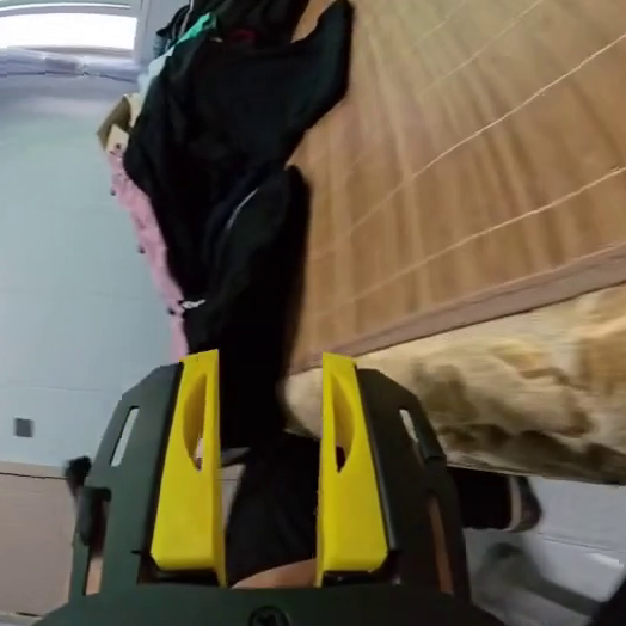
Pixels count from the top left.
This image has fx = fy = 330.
Work out how far the point at (564,268) is from the camera's viewpoint. (Unit: centimeters) 14.3
How far from the point at (86,127) is the point at (228,77)? (Unit: centimeters) 262.3
depth check: the point at (192,544) beyond the point at (268,124)? (Y/N) N
The point at (175,245) or the point at (86,127): which one is farther away from the camera? point at (86,127)
camera to the point at (146,133) distance pls
(Unit: centimeters) 64.7
For this image, determine the depth of the point at (228,77). (Unit: centimeters) 57.0
